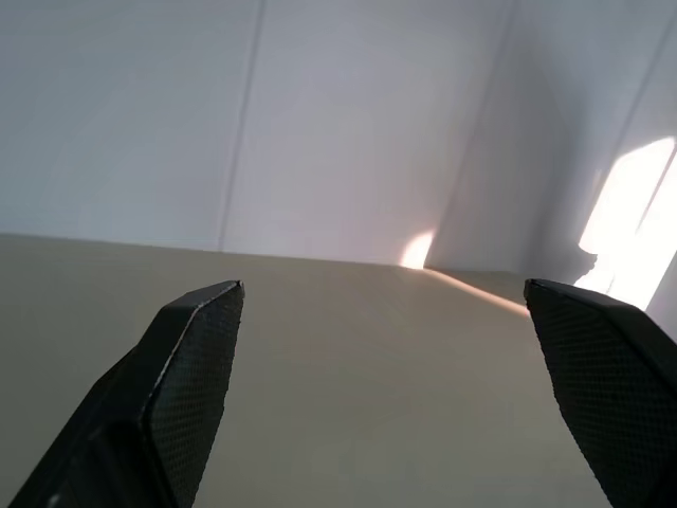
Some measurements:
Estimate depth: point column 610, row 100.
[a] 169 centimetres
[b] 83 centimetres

[b]

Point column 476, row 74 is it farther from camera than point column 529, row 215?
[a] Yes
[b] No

[b]

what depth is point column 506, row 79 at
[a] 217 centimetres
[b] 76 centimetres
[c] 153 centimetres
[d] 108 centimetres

[b]

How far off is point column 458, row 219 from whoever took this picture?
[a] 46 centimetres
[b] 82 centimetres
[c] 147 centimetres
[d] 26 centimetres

[b]

